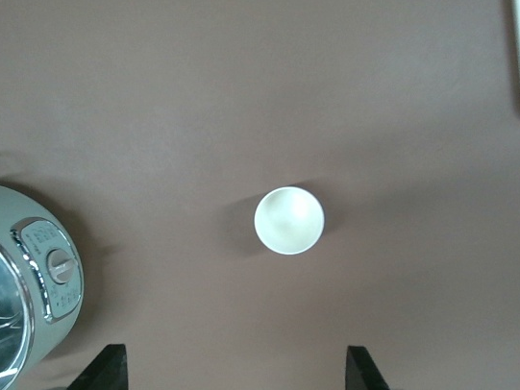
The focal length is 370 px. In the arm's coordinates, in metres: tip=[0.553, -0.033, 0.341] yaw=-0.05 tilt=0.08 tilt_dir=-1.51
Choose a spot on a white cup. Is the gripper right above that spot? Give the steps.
White cup: pixel (289, 216)
Spot straight below the gripper: (249, 229)
Error right in the picture ≈ 0.053 m
Error up in the picture ≈ 0.017 m
Picture right, in the arm's axes = (cos(yaw), sin(yaw)) = (cos(-0.05), sin(-0.05)) = (0.999, -0.050)
Picture up, in the arm's axes = (-sin(yaw), cos(yaw)) = (0.050, 0.999)
Move = error right * picture right + error up * picture up = 0.053 * (0.999, -0.050) + 0.017 * (0.050, 0.999) = (0.054, 0.014) m
New position = tip + move = (0.553, -0.033) + (0.054, 0.014) = (0.607, -0.019) m
Distance to move = sqrt(0.054^2 + 0.014^2) = 0.056 m
Lined up (within 0.02 m)? 0.056 >= 0.02, so no
